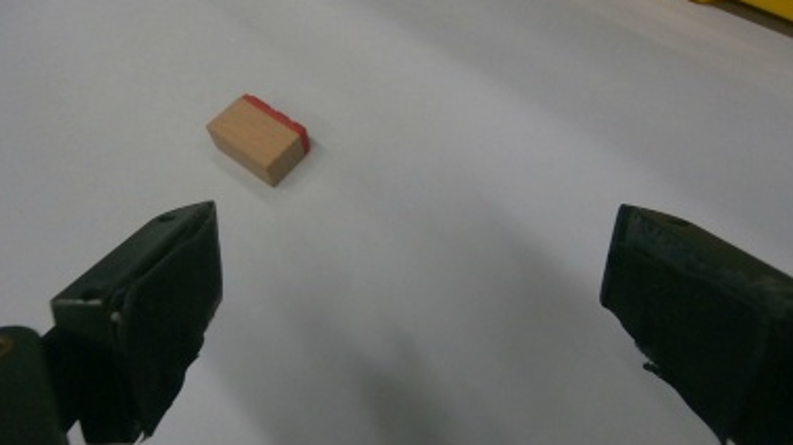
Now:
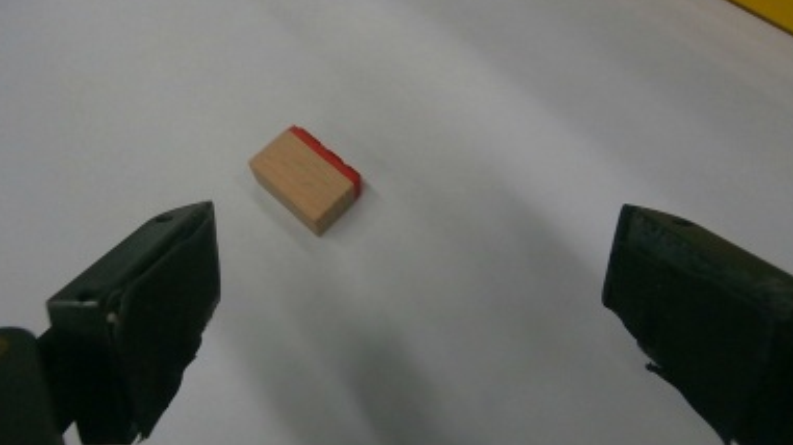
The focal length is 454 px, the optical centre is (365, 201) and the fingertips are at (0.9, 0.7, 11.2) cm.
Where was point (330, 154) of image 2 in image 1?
[278, 114]
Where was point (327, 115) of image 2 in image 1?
[277, 87]
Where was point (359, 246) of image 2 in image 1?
[312, 194]
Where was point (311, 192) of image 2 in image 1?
[262, 145]
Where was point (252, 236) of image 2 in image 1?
[213, 192]
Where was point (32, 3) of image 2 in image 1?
[8, 18]
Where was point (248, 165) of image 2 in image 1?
[206, 129]
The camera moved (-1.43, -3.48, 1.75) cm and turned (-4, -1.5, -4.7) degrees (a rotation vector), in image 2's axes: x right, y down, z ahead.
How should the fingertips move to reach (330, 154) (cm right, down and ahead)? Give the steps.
Match in image 1: (278, 114)
Lens distortion: small
Corrected for the turn = (278, 114) rotated by (4, 1.5, 4.7) degrees = (298, 75)
Disparity in y = 75 - 154 = -79 px
Pixels from centre = 75 - 201 = -126 px
Depth = (focal length × move down - pixels from centre × move ahead) / disparity = (454 × (-3.48) - (-126) × 1.75) / (-79) = (-1579.92 - (-220.5)) / (-79) = -1359.42 / (-79) = 17.2 cm
Right of the camera = (x - centre x) × depth / focal length = (330 - 365) × 17.2 / 454 = -1.3 cm
Down from the camera = (y - centre y) × depth / focal length = (154 - 201) × 17.2 / 454 = -1.8 cm
From the fingertips = (right, down, depth) - fingertips = (-1.3, -1.8, 17.2) - (0.9, 0.7, 11.2) = (-2.2, -2.5, 6.0) cm
Between the fingers? no
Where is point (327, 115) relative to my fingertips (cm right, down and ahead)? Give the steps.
Match in image 1: (277, 87)
Lens distortion: small
Corrected for the turn = (277, 87) rotated by (4, 1.5, 4.7) degrees = (299, 47)
Disparity in y = 47 - 115 = -68 px
Pixels from centre = 47 - 201 = -154 px
Depth = (focal length × move down - pixels from centre × move ahead) / disparity = (454 × (-3.48) - (-154) × 1.75) / (-68) = (-1579.92 - (-269.5)) / (-68) = -1310.42 / (-68) = 19.3 cm
Right of the camera = (x - centre x) × depth / focal length = (327 - 365) × 19.3 / 454 = -1.6 cm
Down from the camera = (y - centre y) × depth / focal length = (115 - 201) × 19.3 / 454 = -3.7 cm
From the fingertips = (right, down, depth) - fingertips = (-1.6, -3.7, 19.3) - (0.9, 0.7, 11.2) = (-2.5, -4.4, 8.1) cm
Between the fingers? no
